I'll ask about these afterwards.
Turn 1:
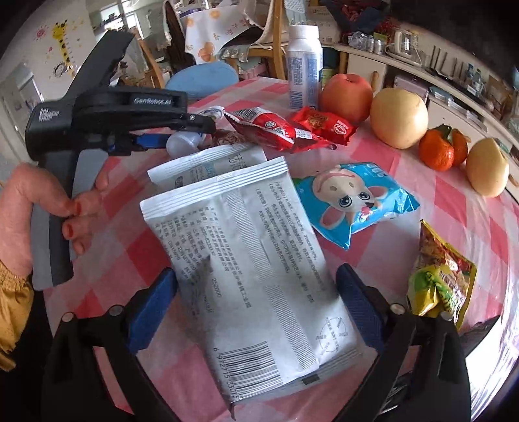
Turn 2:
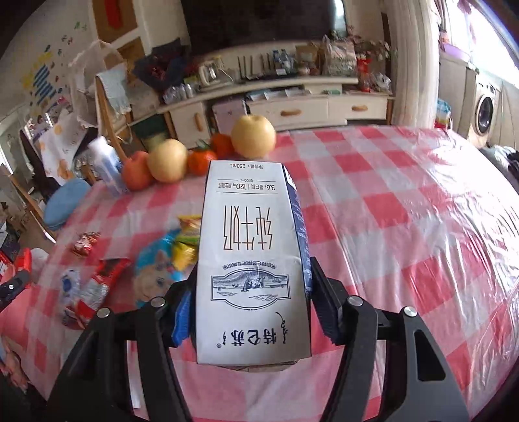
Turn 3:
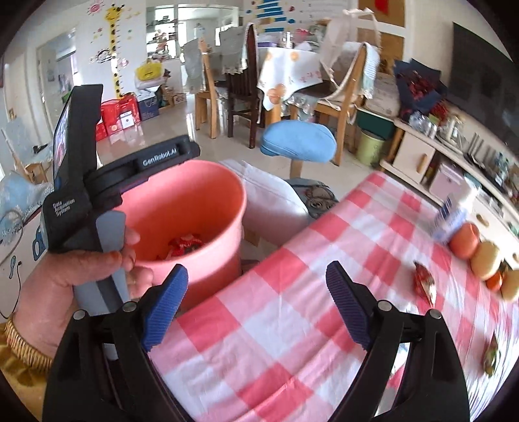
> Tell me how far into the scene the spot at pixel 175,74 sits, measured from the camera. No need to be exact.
Somewhere near 2.54 metres.
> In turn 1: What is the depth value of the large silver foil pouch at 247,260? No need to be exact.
The depth is 0.10 metres.
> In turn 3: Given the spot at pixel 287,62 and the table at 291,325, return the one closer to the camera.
the table at 291,325
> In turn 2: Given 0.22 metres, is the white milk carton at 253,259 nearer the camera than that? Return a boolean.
true
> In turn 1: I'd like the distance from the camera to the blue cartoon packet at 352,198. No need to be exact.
That's 0.12 metres.
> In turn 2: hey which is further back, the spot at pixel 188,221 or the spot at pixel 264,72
The farther one is the spot at pixel 264,72.
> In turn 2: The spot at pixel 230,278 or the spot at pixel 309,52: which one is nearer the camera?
The spot at pixel 230,278 is closest.
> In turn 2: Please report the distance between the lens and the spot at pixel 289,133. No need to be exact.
That's 0.41 metres.
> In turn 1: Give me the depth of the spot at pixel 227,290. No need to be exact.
I'd say 0.10 metres.
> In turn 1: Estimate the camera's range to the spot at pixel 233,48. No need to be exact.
The depth is 1.02 metres.
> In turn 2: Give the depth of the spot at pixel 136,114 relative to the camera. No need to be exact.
About 1.24 metres from the camera.
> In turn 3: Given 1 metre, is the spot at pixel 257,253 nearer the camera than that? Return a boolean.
true
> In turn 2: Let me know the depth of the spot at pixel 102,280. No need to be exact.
Somewhere near 0.18 metres.
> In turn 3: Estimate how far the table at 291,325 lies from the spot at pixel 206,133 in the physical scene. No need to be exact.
Best guess: 1.84 metres.
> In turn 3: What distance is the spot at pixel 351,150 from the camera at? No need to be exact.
1.49 metres.
